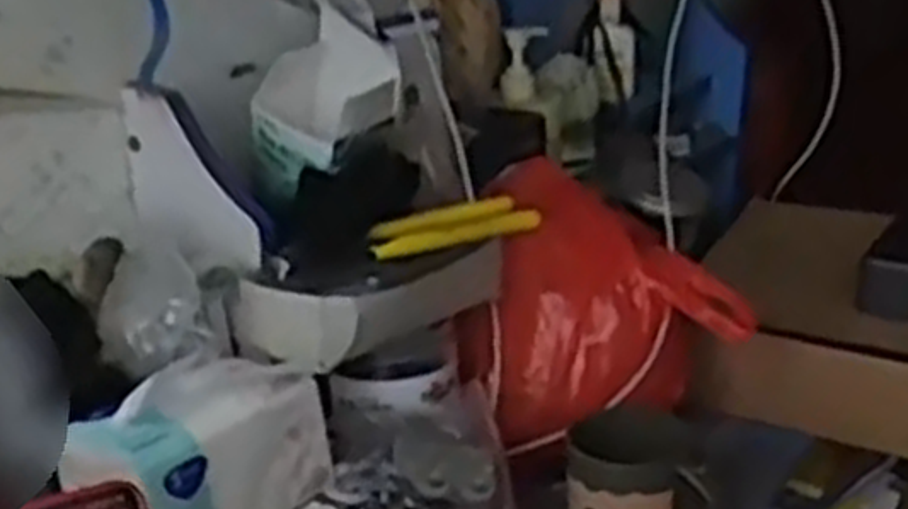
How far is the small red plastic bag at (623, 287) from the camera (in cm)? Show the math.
Edge pixels: (508, 169), (748, 338)
True size ≈ 22.1 cm
Size in pixels = √((748 - 508)² + (338 - 169)²) = 294 px
Focal length ≈ 1360 px
Depth = focal length × true size / size in pixels = 1360 × 22.1 / 294 = 102.2 cm
